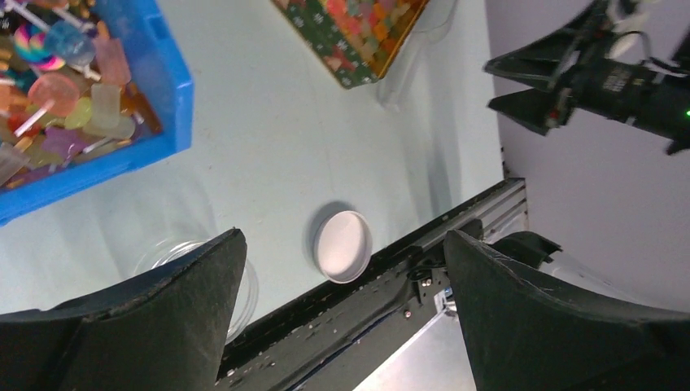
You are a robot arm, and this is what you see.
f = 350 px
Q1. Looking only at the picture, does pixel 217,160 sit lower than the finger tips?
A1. no

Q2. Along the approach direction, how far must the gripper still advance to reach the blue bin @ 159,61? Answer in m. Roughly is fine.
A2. 0.10 m

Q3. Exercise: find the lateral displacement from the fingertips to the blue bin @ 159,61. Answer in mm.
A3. left: 102 mm

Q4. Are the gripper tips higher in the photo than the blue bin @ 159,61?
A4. no

